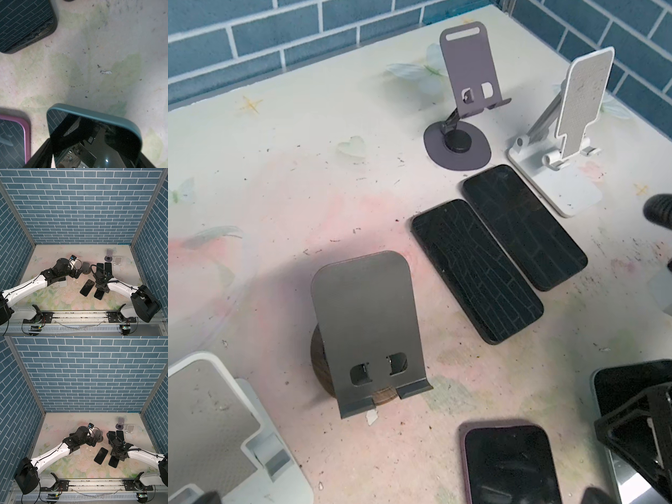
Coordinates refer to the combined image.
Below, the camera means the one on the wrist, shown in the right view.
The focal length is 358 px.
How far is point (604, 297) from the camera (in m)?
0.36
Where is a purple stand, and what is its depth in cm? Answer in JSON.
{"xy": [471, 75], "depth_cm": 37.3}
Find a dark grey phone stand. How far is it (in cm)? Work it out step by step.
Location: (366, 330)
Endpoints: (350, 259), (377, 405)
Span in the image = sqrt((377 - 350)^2 + (405 - 259)^2) = 148 px
Real span ≈ 10.6 cm
Depth = focal length * real span / span in the image = 358 * 10.6 / 148 = 25.6 cm
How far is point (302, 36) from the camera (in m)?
0.47
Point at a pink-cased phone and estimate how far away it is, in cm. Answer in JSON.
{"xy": [509, 497], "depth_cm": 26.5}
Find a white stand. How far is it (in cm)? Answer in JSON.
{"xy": [178, 435], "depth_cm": 17.9}
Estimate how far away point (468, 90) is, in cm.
37.7
